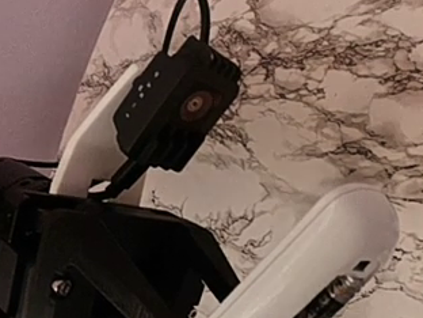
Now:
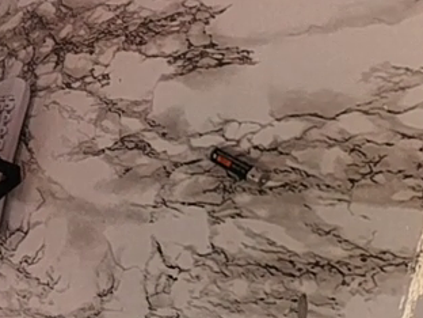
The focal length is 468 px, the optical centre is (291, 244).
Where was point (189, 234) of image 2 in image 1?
[410, 224]
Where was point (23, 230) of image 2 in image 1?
[248, 218]
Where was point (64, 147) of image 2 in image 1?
[286, 149]
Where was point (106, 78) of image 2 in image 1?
[321, 92]
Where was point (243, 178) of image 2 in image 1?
out of view
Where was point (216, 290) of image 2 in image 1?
out of view
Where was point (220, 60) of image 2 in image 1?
out of view
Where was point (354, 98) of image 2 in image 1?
out of view
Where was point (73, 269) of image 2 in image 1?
hidden
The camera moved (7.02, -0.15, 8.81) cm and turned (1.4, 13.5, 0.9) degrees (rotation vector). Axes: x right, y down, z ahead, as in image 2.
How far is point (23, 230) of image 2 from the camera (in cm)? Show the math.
Same point in image 1: (248, 218)
Lens distortion: too large to triangulate
Depth by eye ≈ 33.2 cm
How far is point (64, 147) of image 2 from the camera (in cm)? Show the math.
Same point in image 1: (286, 149)
Lens distortion: too large to triangulate
Depth by eye ≈ 33.1 cm
